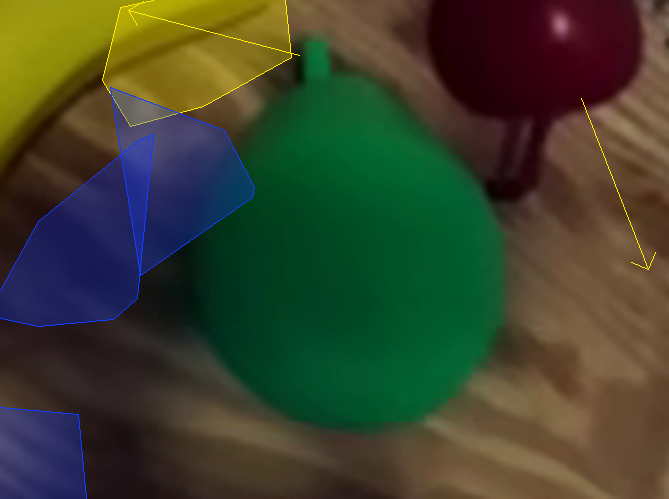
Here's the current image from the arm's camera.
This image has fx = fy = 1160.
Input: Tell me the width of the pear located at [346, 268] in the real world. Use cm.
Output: 6.4 cm
